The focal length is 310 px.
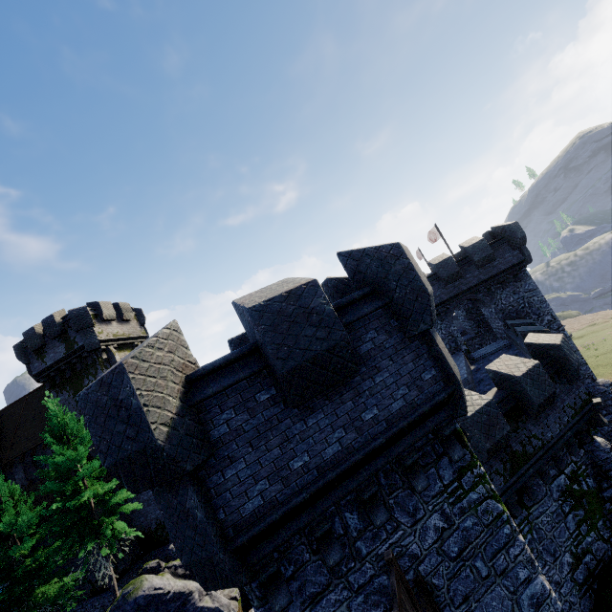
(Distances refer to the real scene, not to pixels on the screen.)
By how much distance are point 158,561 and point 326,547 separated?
74.3ft

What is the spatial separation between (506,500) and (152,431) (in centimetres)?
1316

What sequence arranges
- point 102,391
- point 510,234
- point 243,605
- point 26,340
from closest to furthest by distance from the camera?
point 102,391 → point 243,605 → point 510,234 → point 26,340

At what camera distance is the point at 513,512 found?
458 inches

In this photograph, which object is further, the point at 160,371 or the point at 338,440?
the point at 338,440

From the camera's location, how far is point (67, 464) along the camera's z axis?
18250 mm

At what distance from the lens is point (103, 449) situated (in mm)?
4578

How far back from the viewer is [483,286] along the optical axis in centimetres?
2233

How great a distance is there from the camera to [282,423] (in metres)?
5.10

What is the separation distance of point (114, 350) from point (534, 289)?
33.8 meters

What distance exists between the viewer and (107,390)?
4.41m

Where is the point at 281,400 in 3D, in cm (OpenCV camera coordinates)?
(-41, 160, 520)

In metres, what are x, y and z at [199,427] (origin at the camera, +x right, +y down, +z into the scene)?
(-1.64, 1.88, 4.71)

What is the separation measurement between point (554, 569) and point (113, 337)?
31.6 meters

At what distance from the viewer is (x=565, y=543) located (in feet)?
39.2

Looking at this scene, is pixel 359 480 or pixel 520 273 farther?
pixel 520 273

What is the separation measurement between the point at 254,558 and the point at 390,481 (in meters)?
2.69

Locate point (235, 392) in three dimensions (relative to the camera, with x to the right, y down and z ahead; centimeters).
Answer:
(-116, 143, 504)

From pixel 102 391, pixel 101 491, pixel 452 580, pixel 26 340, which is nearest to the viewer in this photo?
pixel 102 391

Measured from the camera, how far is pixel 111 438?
4.47 metres

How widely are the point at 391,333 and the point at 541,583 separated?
5.68m

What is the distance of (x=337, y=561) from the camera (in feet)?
16.4

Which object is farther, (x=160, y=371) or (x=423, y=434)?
(x=423, y=434)
